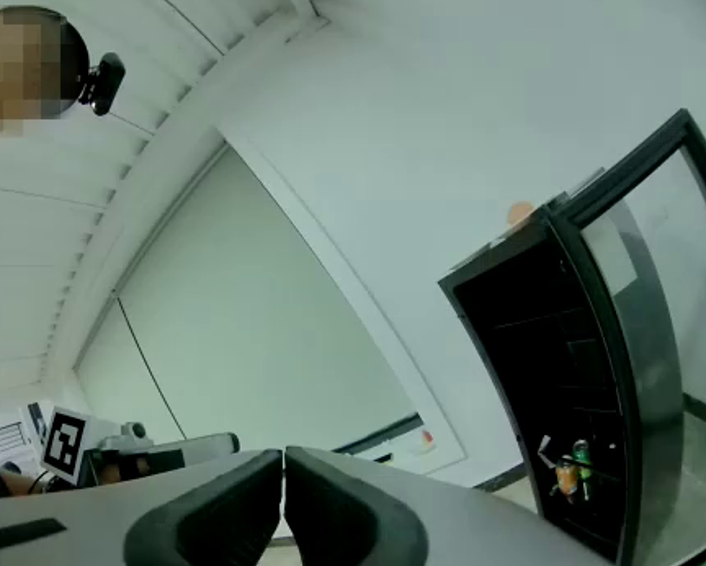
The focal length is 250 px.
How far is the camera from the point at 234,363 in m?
1.35

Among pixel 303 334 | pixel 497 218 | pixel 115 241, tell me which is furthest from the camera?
pixel 115 241

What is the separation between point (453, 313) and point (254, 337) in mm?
1056

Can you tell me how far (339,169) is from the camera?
1214 mm

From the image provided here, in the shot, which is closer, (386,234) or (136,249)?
(386,234)

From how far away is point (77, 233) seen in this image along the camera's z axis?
130.8 cm

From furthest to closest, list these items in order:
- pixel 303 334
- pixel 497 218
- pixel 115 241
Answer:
pixel 115 241, pixel 303 334, pixel 497 218

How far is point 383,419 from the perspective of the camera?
114.0 cm

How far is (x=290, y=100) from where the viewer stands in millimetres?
1324

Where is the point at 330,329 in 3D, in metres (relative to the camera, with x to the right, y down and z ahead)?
(-0.108, 0.236, 1.246)

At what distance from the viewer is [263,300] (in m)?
1.35

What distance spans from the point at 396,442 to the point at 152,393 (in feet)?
6.32

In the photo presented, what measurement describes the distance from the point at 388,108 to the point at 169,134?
4.900 feet

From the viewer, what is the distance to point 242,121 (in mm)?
1392

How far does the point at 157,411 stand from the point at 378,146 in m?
2.44

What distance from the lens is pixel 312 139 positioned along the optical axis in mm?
1263

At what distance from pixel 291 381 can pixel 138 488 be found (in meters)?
1.34

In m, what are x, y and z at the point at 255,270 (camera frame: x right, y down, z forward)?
(-0.564, -0.084, 1.384)

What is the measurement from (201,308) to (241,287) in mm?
366

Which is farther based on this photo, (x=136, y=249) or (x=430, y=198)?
(x=136, y=249)

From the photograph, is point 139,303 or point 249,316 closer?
point 249,316

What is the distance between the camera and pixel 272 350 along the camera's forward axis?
4.273ft

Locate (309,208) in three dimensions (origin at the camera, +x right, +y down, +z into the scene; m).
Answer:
(-0.206, -0.378, 1.233)
